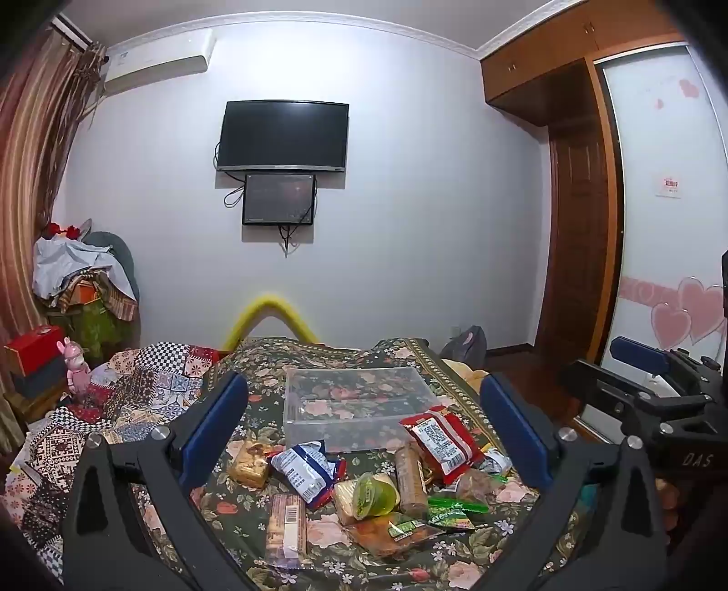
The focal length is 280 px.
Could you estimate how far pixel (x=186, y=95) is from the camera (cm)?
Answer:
about 111.8cm
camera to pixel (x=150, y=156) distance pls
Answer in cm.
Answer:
about 115.2cm
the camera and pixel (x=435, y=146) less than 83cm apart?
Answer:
no
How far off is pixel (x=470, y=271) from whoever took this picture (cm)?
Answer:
about 184.9cm
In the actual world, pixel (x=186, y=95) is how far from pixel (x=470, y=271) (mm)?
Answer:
about 2240mm
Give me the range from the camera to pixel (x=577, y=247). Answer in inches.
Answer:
about 64.1in
